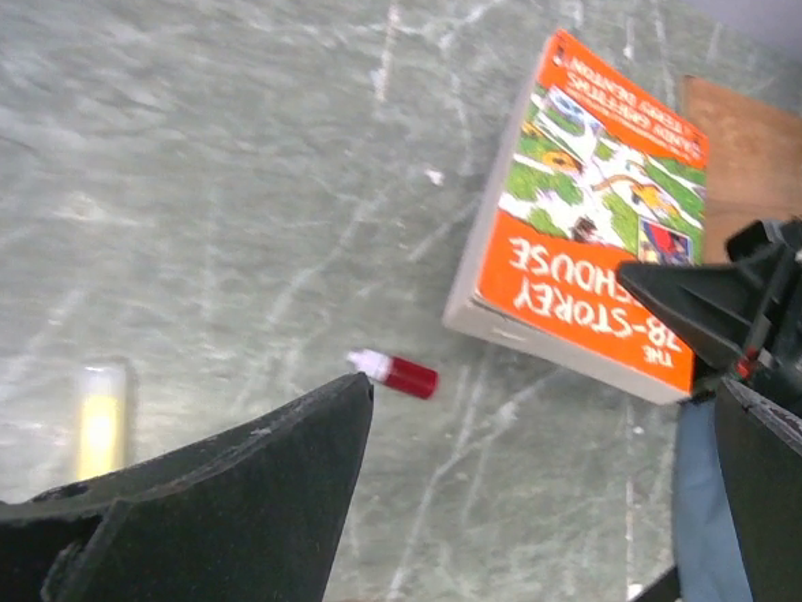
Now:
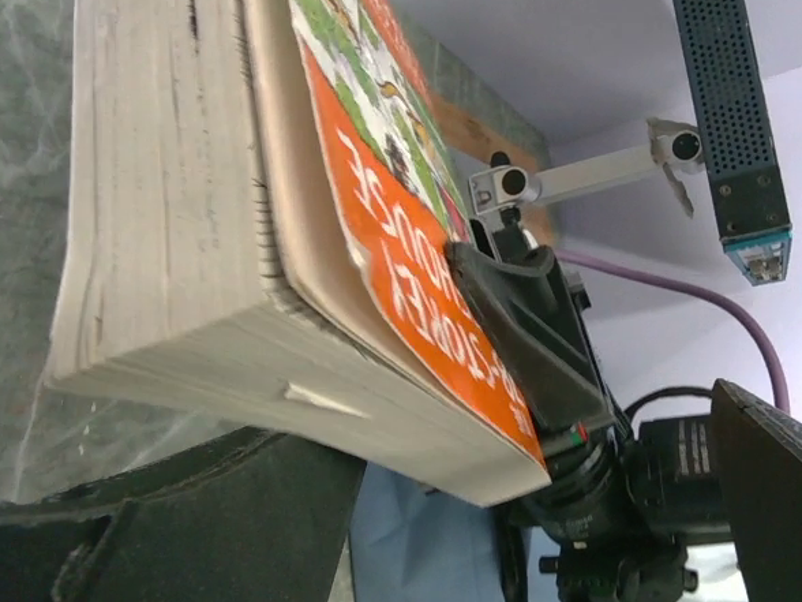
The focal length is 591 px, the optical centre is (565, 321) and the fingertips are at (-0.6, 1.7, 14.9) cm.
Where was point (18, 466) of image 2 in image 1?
[477, 391]
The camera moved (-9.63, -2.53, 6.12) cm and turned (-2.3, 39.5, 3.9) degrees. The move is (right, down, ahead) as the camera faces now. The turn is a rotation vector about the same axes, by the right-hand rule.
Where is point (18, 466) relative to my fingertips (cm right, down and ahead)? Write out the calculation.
Match in image 1: (477, 391)
Lens distortion: too large to triangulate
Estimated depth ≈ 23.8 cm
Right of the camera ≈ -22.4 cm
Down from the camera ≈ 5.9 cm
Offset = (right, down, depth) − fingertips = (-22.4, 5.9, 23.8) − (-0.6, 1.7, 14.9) = (-21.8, 4.2, 8.9) cm
Between the fingers? no
